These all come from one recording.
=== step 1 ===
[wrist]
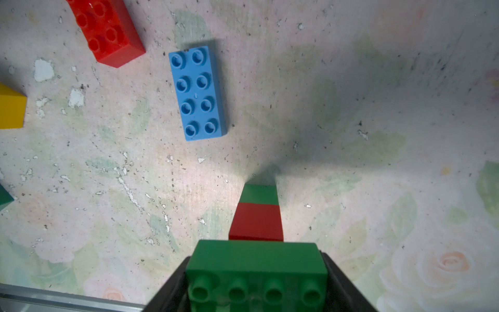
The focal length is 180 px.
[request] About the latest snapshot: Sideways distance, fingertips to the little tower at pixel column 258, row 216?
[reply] Right: 0.4 centimeters
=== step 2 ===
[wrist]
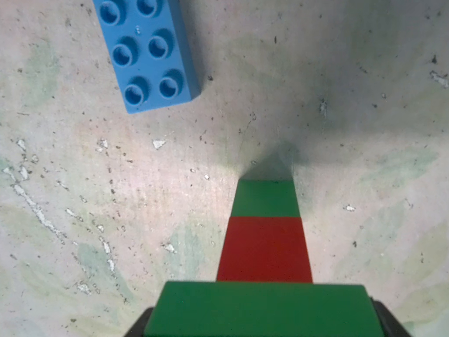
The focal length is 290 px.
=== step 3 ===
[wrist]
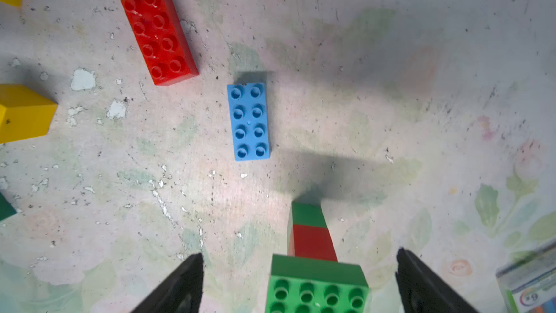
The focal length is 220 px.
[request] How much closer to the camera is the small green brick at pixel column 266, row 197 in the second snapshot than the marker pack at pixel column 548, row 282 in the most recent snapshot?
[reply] 10.1 centimeters
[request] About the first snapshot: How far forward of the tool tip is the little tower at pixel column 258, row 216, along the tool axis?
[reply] 3.2 centimeters
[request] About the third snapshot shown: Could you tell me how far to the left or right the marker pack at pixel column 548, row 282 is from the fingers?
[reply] Right: 29.2 centimeters
